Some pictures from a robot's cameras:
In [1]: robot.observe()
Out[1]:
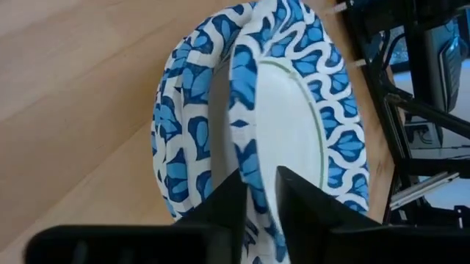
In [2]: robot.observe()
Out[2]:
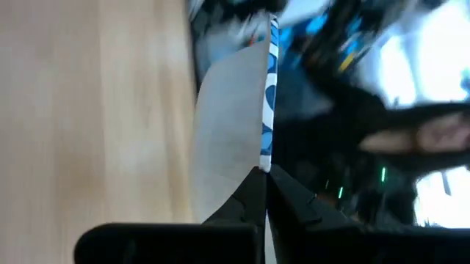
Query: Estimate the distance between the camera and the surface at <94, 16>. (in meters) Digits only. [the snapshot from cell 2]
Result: 0.225
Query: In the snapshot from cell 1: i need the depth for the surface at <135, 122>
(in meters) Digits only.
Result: 0.155
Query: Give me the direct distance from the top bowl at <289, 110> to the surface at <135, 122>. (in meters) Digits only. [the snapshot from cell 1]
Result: 0.123
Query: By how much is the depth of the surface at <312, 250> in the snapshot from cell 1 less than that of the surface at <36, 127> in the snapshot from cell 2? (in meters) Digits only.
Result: 0.110
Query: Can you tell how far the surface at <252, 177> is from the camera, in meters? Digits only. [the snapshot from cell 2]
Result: 0.088
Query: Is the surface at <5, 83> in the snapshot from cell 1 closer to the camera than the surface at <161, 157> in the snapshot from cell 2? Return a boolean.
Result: true
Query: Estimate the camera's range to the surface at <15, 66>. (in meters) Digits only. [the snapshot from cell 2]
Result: 0.162
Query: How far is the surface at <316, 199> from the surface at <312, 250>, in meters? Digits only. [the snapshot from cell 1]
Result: 0.015
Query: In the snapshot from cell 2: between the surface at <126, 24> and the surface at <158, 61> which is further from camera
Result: surface at <158, 61>
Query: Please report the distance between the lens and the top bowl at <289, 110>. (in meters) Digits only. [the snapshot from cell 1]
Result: 0.204
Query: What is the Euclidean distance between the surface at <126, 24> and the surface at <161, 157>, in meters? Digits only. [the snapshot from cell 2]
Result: 0.160
